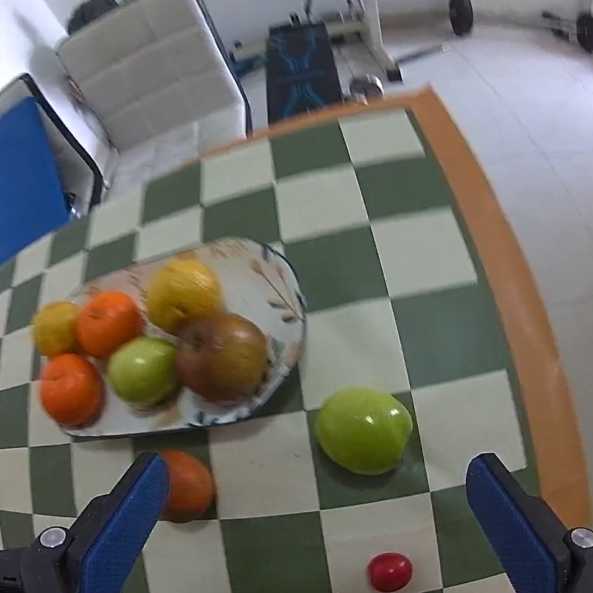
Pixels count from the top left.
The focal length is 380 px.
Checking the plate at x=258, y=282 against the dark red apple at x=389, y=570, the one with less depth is the dark red apple.
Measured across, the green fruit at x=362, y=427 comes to 5.7 cm.
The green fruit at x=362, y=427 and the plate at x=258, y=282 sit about 14.8 cm from each other.
